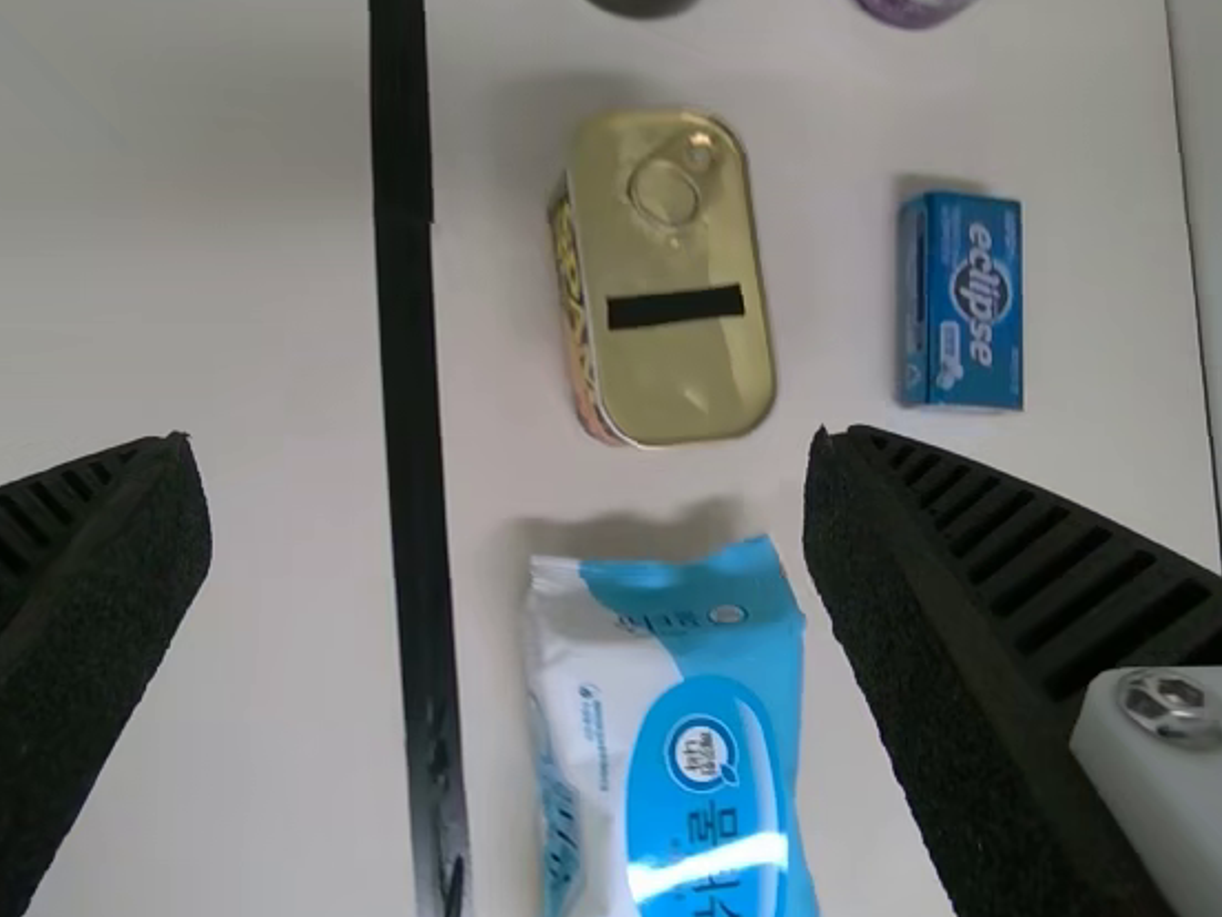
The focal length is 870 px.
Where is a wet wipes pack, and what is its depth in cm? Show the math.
Pixel: (663, 665)
Edge pixels: (537, 748), (798, 734)
Apparent size = sqrt((798 - 537)^2 + (748 - 734)^2) = 261 px
Actual size ≈ 7.7 cm
Distance = focal length * actual size / apparent size = 870 * 7.7 / 261 = 25.7 cm
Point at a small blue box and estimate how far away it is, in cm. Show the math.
Pixel: (961, 251)
Edge pixels: (960, 193), (960, 404)
Apparent size = 404 - 193 = 211 px
Actual size ≈ 7.6 cm
Distance = focal length * actual size / apparent size = 870 * 7.6 / 211 = 31.3 cm
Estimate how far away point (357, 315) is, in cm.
28.7
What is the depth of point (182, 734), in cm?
26.9
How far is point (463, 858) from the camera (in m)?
0.281
